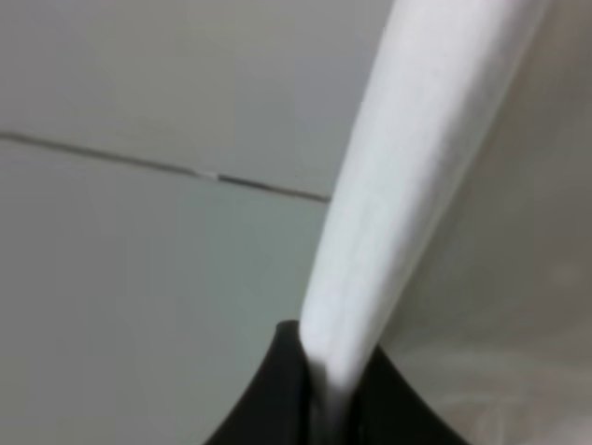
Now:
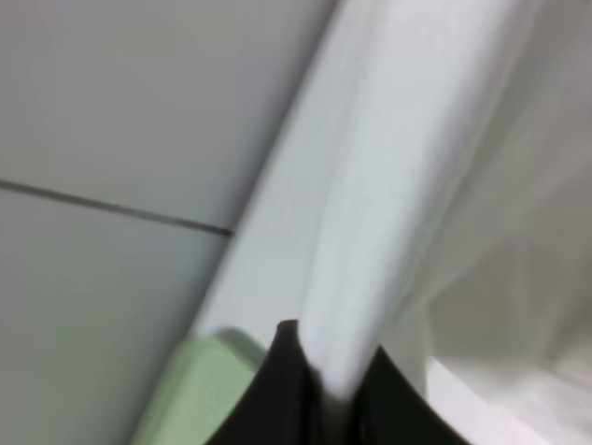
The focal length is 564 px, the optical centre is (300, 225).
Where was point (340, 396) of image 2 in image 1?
moved
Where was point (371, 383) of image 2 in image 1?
on the gripper
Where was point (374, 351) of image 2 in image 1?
on the gripper
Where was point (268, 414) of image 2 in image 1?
on the gripper
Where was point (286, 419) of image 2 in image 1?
on the gripper
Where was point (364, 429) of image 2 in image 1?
on the gripper
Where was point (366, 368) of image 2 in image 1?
on the gripper
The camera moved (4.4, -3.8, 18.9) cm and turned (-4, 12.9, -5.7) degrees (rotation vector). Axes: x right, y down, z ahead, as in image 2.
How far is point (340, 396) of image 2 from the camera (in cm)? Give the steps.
Same point in image 1: it moved, so can't triangulate
Depth ≈ 9.6 cm
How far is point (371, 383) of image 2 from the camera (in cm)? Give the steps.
Same point in image 1: it moves with the camera, so can't triangulate
Depth ≈ 9.4 cm
